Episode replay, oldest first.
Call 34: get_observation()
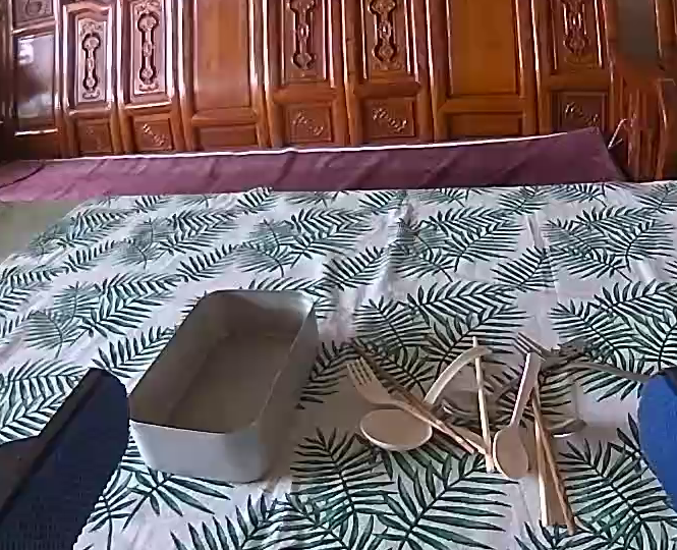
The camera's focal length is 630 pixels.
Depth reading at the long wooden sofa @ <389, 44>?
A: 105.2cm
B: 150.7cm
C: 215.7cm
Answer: B
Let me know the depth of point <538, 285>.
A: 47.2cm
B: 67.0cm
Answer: B
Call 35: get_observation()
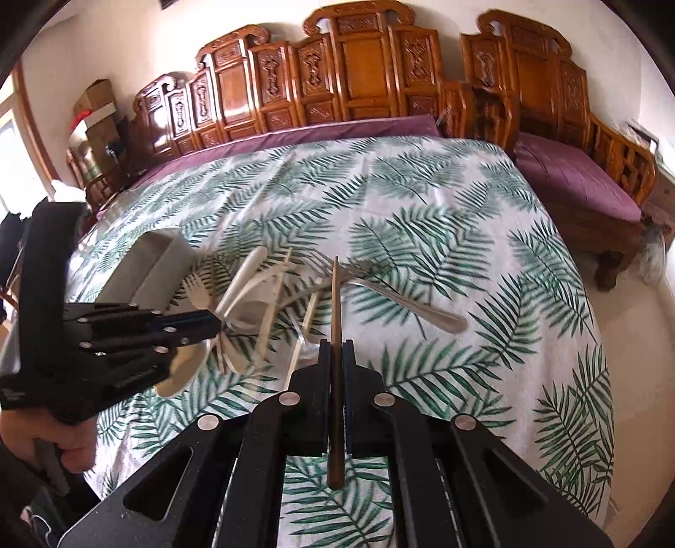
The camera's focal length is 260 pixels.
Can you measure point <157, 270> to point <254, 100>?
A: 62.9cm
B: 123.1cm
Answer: B
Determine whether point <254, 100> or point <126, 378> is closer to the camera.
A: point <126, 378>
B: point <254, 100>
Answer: A
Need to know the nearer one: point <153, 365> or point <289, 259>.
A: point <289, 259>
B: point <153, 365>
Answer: B
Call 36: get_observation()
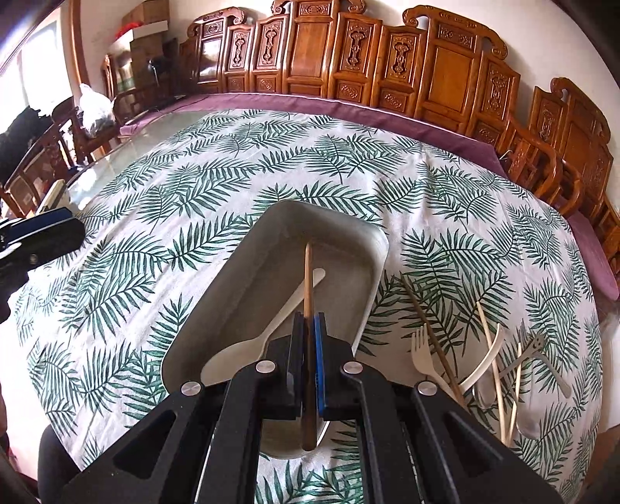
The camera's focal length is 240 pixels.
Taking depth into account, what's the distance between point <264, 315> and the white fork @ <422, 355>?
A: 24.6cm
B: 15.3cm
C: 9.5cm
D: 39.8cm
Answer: B
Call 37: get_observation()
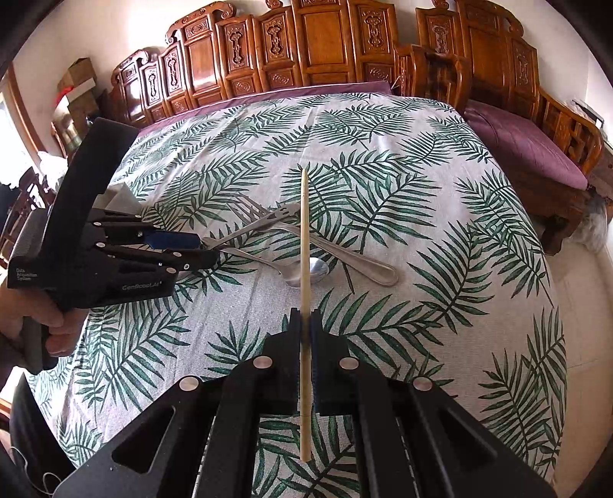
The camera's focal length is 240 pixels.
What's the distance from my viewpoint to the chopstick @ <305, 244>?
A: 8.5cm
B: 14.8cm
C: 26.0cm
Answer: B
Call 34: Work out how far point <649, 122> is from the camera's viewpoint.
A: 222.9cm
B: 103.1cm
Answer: B
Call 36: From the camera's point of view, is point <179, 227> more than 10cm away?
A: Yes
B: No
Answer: A
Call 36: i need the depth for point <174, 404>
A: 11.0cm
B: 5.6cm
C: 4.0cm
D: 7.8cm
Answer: B
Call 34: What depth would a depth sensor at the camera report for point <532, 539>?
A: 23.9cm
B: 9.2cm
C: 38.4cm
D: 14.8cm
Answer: C
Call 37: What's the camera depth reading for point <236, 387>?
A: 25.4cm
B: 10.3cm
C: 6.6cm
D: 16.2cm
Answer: C
